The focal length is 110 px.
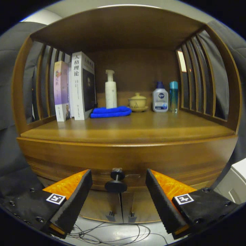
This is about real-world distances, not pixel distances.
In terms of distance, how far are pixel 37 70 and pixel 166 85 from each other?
528 millimetres

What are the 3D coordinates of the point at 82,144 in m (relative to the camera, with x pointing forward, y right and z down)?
(0.173, -0.066, 0.041)

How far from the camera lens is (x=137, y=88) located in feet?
1.578

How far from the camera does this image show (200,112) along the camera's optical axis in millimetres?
318

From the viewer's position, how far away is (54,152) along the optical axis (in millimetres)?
179

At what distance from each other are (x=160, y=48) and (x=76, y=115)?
520 mm

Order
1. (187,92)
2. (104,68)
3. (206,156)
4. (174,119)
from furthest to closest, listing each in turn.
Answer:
(104,68) → (187,92) → (174,119) → (206,156)

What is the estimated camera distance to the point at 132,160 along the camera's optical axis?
0.168 m

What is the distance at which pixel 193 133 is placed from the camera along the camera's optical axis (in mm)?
179

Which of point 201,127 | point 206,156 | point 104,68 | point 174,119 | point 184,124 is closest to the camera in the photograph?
point 206,156

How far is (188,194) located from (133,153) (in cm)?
11.2

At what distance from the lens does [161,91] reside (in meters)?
0.391

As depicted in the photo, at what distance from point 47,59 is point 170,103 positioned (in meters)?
0.525

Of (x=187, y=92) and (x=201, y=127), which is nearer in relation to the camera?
(x=201, y=127)

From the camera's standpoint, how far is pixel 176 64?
426 millimetres

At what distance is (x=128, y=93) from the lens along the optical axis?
1.605 ft

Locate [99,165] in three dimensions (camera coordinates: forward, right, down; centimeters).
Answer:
(17.5, -3.9, 8.3)

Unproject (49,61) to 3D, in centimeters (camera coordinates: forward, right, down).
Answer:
(28.7, -27.0, -27.0)

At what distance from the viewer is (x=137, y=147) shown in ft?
0.538

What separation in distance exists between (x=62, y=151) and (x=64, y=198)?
132 millimetres

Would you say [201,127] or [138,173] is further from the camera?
[201,127]

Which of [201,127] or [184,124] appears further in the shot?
[184,124]

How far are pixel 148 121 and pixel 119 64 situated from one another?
1.186 ft
